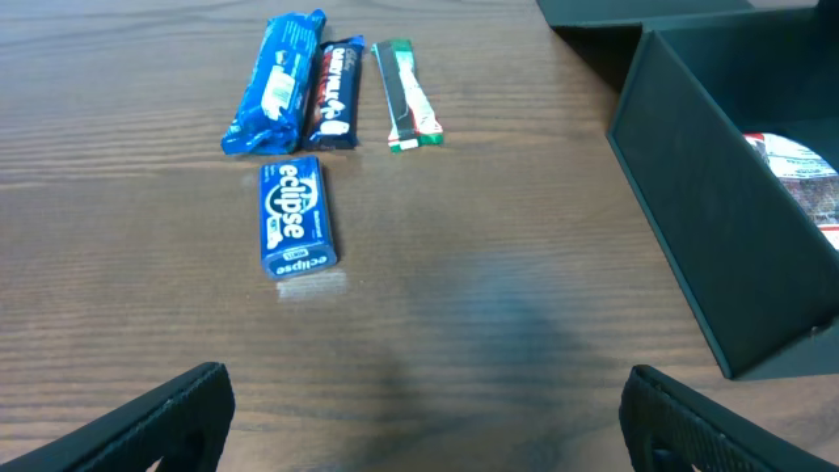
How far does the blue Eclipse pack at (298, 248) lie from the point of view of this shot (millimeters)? The blue Eclipse pack at (298, 248) has a depth from the camera of 234 millimeters.
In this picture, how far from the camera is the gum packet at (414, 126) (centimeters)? From the viewpoint of this photo, the gum packet at (414, 126) is 30.5 centimeters away.
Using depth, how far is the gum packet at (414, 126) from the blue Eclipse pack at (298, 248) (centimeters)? Measured in 3D, the distance from the gum packet at (414, 126) to the blue Eclipse pack at (298, 248) is 12.7 centimeters.
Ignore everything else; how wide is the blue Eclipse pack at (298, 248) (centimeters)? The real width of the blue Eclipse pack at (298, 248) is roughly 3.8 centimeters.
